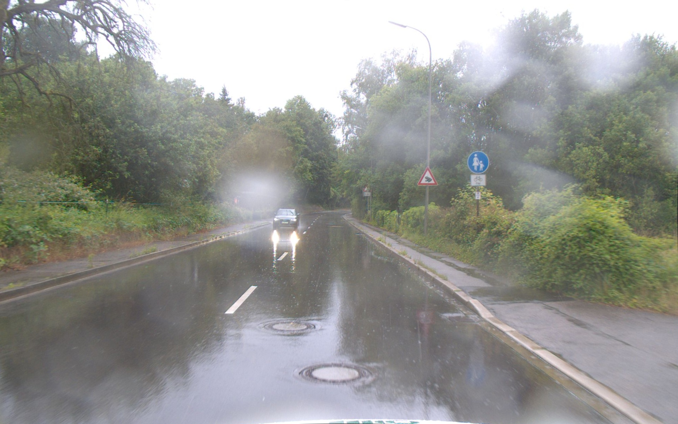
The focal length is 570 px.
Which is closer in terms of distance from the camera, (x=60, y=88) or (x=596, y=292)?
(x=596, y=292)

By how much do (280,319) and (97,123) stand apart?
17930 millimetres

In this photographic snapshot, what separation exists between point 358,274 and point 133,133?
26373 mm

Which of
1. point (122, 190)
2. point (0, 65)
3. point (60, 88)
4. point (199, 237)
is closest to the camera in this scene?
point (0, 65)

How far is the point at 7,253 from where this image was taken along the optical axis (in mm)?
12393

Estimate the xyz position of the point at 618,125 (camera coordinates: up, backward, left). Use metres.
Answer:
(4.08, -29.38, -14.14)

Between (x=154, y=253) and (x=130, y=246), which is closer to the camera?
(x=154, y=253)

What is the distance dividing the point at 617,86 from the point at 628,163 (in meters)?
10.3

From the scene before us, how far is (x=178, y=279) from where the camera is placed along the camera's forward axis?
34802 millimetres

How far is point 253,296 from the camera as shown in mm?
10010

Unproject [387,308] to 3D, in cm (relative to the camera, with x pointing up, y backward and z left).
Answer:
(-152, -912, -69)

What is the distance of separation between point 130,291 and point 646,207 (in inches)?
951

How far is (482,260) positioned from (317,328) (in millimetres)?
8356

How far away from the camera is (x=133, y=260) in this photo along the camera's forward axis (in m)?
15.2

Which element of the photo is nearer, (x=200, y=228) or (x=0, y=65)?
(x=0, y=65)

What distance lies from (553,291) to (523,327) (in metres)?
2.73

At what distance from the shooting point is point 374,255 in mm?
53270

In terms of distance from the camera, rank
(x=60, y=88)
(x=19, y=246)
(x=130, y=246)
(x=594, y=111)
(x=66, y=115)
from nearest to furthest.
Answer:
(x=19, y=246), (x=130, y=246), (x=60, y=88), (x=66, y=115), (x=594, y=111)

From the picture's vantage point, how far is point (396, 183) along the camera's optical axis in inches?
1761

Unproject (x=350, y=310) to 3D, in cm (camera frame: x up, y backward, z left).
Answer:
(-151, -885, -9)

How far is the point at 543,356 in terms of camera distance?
6.14 m

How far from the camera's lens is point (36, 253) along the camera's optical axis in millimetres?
13439

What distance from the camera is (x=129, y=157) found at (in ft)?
81.8
